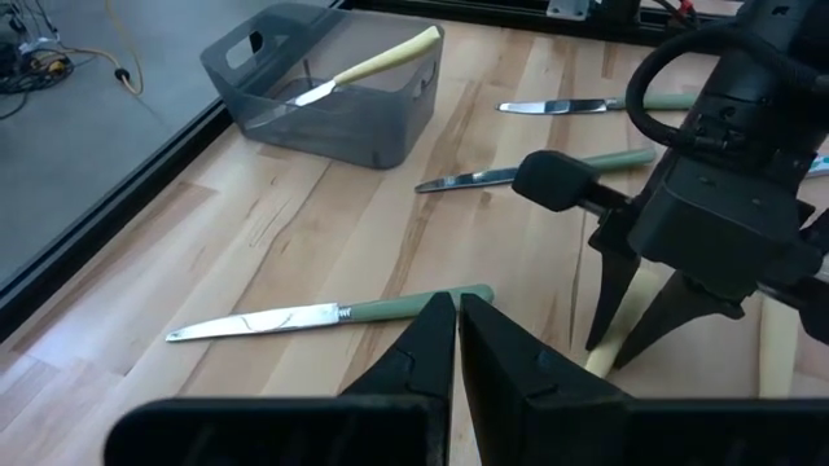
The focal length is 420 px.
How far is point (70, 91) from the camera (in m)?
2.171
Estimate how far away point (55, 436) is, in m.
0.240
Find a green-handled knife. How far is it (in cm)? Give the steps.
Pixel: (286, 319)
Edge pixels: (169, 334), (492, 295)
Size in pixels = √((492 - 169)² + (334 - 295)²) = 325 px
Real size ≈ 21.9 cm
Distance = focal length × real size / size in pixels = 420 × 21.9 / 325 = 28.3 cm
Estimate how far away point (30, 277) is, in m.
0.291
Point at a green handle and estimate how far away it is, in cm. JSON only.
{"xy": [398, 308], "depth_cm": 28.3}
